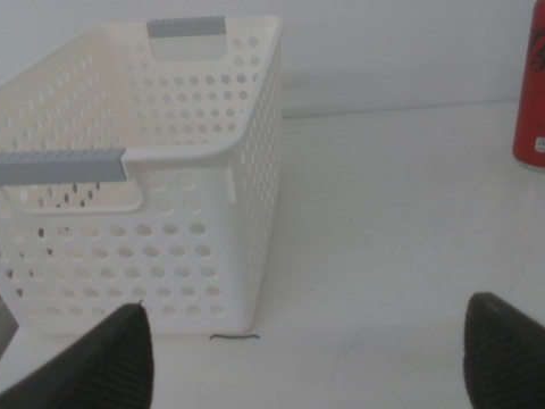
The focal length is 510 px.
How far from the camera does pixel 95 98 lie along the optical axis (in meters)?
0.485

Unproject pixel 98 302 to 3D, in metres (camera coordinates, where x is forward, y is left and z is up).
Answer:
(0.323, 0.107, -0.061)

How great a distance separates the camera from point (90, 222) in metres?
0.274

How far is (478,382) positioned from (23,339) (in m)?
0.334

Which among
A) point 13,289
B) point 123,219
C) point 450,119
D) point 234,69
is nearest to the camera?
point 123,219

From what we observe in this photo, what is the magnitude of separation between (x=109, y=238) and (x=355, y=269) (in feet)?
0.600

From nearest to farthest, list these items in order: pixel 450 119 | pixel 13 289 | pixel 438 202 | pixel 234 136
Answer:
pixel 234 136, pixel 13 289, pixel 438 202, pixel 450 119

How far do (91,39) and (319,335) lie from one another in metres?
0.331

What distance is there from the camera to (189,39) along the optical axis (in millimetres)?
479

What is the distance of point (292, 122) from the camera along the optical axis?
0.624 m

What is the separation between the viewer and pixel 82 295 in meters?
0.320

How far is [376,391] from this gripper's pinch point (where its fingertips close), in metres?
0.197

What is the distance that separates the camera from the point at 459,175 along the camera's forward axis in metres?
0.476

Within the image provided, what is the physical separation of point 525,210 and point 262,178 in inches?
8.93

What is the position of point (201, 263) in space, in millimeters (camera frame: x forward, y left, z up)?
(294, 40, -33)

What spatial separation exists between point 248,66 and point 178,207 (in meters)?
0.250

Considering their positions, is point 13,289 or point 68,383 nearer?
point 68,383

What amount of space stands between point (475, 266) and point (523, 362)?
0.974ft

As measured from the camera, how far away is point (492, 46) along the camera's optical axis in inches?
22.58

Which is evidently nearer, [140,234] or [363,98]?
[140,234]

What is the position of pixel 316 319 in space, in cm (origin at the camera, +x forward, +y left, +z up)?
(34.4, -2.9, -7.8)

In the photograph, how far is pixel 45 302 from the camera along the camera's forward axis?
1.075 feet

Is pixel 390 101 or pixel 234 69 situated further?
pixel 390 101

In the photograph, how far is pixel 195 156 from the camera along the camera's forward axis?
0.782 ft

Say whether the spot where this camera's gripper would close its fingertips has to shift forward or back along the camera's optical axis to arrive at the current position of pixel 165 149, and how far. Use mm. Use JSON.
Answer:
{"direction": "forward", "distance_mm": 122}

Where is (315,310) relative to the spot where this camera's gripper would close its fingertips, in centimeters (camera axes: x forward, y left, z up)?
(23.3, -2.0, -4.4)

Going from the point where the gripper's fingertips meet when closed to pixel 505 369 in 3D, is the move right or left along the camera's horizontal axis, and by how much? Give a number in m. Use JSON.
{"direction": "right", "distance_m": 0.035}
